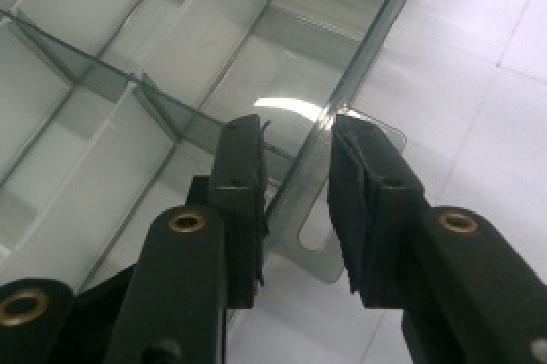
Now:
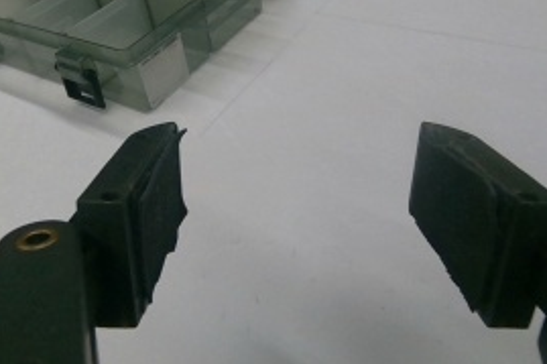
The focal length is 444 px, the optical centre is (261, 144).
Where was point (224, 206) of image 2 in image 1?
out of view
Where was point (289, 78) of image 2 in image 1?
hidden
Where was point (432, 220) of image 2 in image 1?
on the gripper
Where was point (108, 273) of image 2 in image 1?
on the gripper
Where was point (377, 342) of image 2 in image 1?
out of view
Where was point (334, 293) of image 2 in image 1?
out of view
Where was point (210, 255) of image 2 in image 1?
out of view
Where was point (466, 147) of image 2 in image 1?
on the gripper
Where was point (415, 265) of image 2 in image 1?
out of view
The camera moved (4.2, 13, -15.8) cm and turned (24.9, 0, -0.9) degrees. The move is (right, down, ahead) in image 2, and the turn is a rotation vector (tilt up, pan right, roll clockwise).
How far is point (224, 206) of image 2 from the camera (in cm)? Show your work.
In image 1: out of view, so can't triangulate
Depth ≈ 19.1 cm
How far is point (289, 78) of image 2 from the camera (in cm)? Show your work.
In image 1: hidden, so can't triangulate
Depth ≈ 25.4 cm
